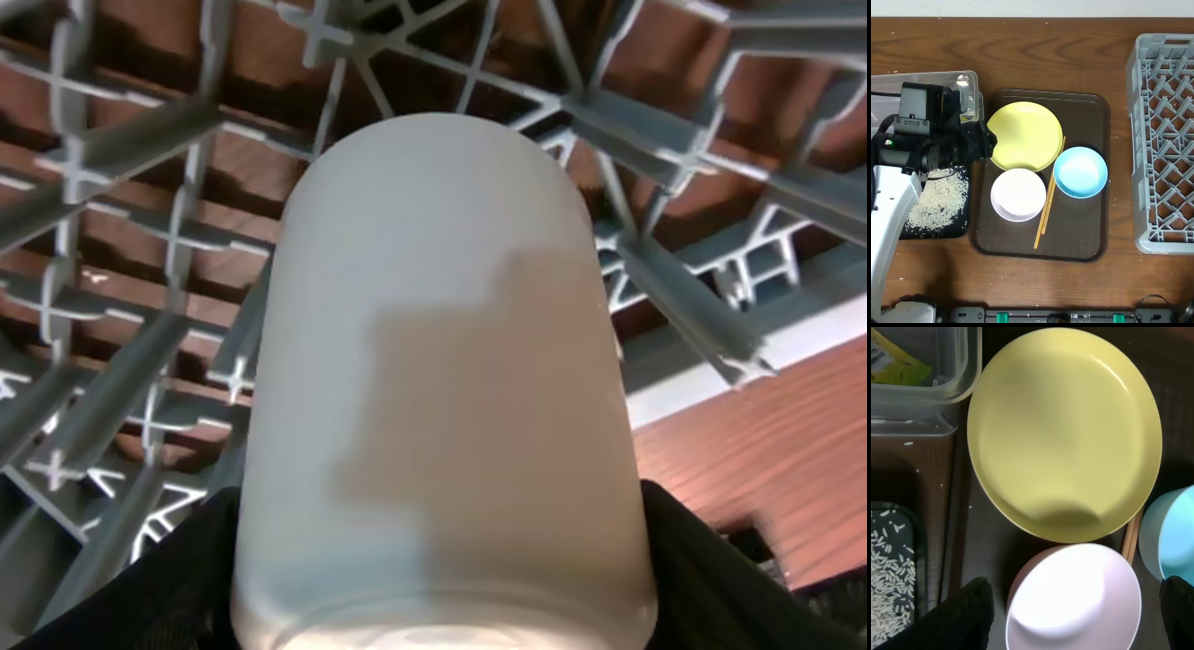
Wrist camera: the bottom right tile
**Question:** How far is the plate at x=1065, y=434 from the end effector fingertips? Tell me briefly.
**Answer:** The gap from the gripper tips to the plate at x=1065, y=434 is around 0.194 metres.

